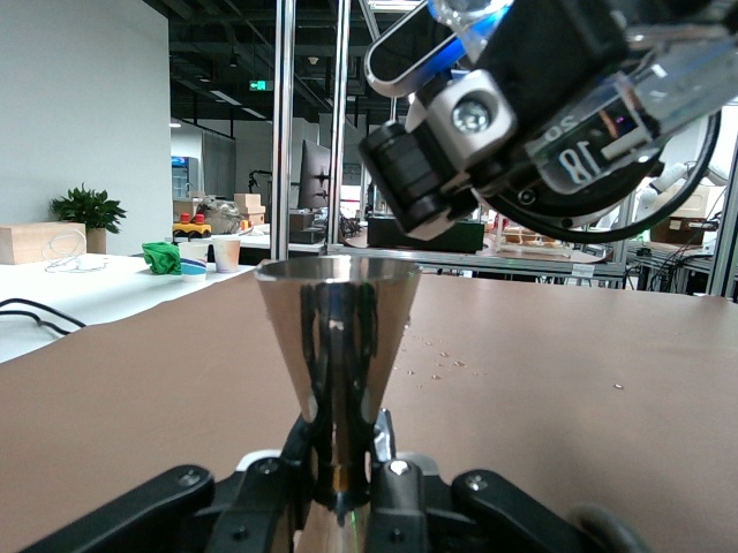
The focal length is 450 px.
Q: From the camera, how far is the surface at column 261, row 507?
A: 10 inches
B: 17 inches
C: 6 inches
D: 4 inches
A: D
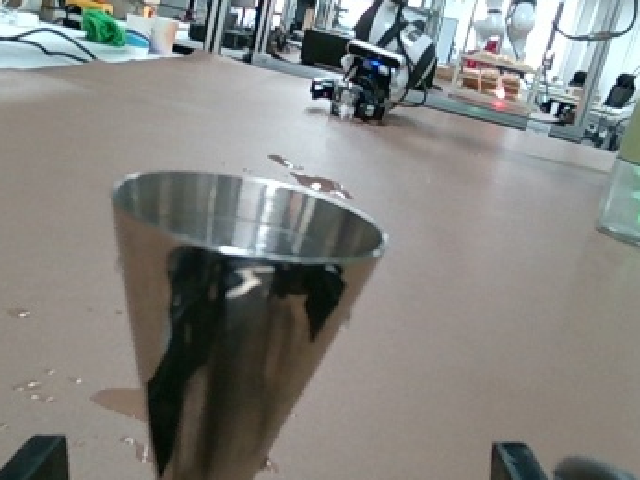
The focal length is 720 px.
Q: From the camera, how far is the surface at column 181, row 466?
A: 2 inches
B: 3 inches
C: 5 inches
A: C
